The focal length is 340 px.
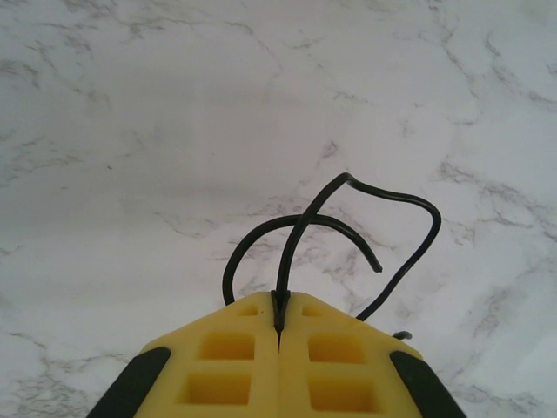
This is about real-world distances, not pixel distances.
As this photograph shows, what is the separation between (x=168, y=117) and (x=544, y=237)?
27.8 centimetres

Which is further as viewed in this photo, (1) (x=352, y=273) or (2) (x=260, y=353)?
(1) (x=352, y=273)

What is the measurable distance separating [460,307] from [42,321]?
0.858 feet

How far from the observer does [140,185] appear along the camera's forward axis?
0.654ft

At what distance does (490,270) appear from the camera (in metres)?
0.239

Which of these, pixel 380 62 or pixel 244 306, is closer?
pixel 244 306

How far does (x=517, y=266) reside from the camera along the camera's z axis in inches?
9.57

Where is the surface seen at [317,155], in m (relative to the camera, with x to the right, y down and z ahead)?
(0.026, -0.034, 0.220)

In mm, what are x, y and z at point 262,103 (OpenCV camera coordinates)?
(-9, -67, 215)

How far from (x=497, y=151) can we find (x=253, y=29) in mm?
193

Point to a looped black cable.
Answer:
(332, 186)

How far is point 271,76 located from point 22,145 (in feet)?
0.497

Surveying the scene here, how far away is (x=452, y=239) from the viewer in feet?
0.770

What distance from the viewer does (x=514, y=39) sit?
25.4 centimetres

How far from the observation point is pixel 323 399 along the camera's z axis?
6.2 centimetres

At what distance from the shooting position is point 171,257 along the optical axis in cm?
20.0

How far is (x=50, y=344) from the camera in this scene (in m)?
0.186

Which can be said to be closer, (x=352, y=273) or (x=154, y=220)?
(x=154, y=220)
